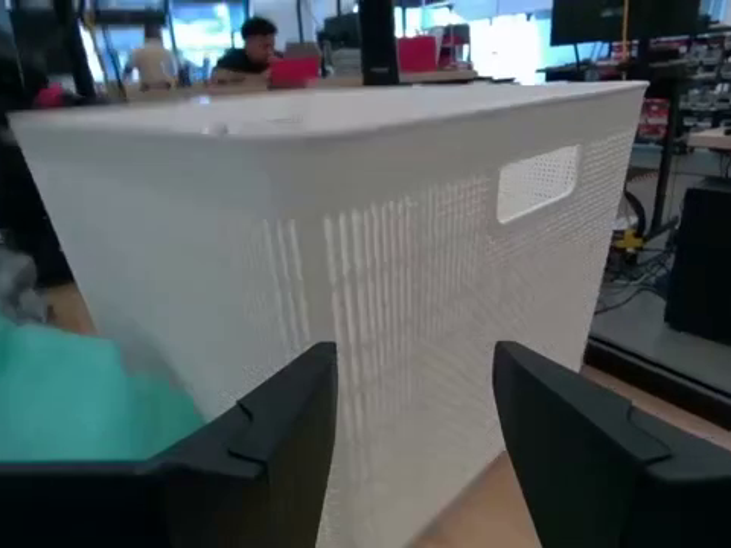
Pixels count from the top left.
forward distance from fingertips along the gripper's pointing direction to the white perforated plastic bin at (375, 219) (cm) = 6
